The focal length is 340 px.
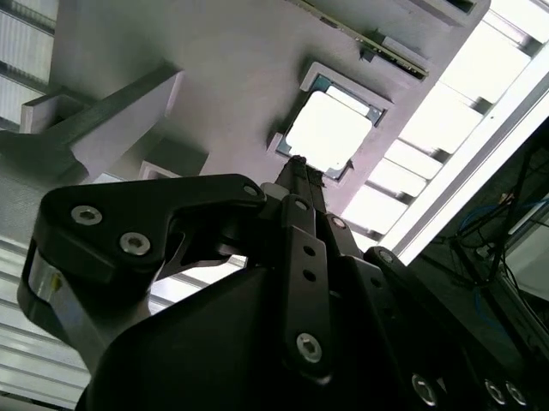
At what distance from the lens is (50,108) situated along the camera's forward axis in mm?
201

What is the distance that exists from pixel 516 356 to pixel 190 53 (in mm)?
2102

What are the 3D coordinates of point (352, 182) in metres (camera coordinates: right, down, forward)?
(0.058, -0.015, 0.246)

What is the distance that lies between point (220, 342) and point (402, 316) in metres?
0.05

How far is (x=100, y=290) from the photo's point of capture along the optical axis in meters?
0.07

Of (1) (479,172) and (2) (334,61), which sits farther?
(1) (479,172)

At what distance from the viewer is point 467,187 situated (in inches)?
9.88

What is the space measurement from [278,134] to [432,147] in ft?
0.36

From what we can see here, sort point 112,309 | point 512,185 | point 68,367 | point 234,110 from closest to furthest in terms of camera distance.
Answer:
point 112,309
point 234,110
point 68,367
point 512,185

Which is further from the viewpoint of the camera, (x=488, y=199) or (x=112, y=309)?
(x=488, y=199)

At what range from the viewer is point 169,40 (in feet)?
0.66

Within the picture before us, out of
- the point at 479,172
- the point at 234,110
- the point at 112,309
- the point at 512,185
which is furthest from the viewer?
the point at 512,185

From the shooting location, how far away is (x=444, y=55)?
0.20m

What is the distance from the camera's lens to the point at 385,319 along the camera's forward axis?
0.08 m

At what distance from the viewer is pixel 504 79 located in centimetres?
21.1

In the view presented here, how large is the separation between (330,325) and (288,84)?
0.563ft

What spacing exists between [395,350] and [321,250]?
0.03 m

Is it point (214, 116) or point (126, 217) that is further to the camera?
point (214, 116)

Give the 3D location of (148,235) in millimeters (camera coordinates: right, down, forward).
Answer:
(-28, 7, 77)

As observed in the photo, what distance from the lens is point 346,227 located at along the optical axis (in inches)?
5.03

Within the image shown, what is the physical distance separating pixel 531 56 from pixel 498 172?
1103mm

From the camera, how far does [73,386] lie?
1.349 feet

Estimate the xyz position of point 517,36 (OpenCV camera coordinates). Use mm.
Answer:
(144, -99, 198)
